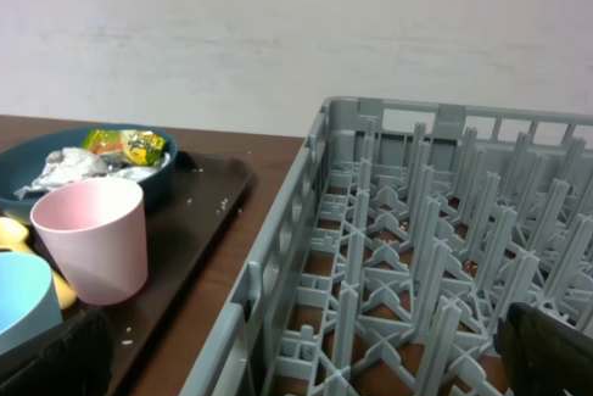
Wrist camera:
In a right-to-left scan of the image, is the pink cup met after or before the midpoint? after
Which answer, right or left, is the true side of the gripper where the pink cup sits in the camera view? left
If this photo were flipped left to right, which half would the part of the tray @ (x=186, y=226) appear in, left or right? right
